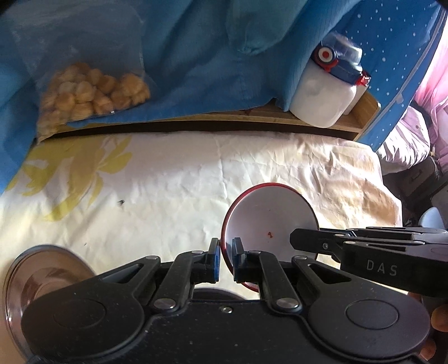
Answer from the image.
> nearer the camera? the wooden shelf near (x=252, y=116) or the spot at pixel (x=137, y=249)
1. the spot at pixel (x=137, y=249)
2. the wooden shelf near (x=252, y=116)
1
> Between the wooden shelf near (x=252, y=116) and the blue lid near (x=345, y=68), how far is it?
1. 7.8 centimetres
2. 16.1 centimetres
2
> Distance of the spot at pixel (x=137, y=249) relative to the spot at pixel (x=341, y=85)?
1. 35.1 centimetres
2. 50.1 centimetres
1
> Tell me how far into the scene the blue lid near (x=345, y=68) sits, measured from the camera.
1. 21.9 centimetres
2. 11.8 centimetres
1
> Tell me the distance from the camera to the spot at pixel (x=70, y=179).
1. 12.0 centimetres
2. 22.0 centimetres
2
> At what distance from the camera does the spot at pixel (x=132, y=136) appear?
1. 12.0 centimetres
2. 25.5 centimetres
2
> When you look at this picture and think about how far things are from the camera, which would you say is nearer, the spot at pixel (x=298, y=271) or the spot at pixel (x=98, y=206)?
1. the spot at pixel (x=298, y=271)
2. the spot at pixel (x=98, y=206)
1
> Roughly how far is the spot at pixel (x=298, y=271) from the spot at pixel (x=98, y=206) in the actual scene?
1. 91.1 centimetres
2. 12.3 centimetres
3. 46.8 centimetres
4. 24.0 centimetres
4
